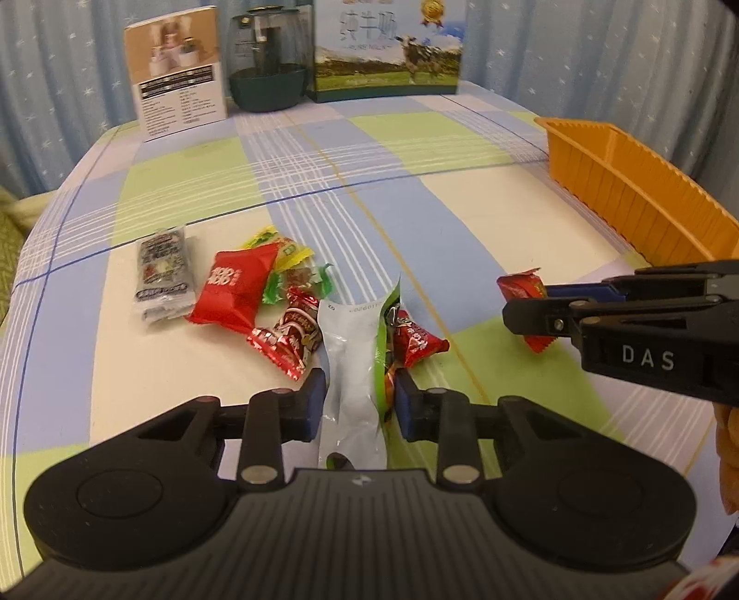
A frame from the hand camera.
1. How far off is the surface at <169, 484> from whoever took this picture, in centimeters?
5.1 cm
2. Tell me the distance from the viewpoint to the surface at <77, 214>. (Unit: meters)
0.282 m
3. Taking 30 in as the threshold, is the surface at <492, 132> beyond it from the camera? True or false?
false
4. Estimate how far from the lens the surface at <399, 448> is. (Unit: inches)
6.0 in
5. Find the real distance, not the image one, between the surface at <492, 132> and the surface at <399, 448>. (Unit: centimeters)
44.5 cm
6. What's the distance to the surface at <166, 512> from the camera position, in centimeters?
4.4 cm
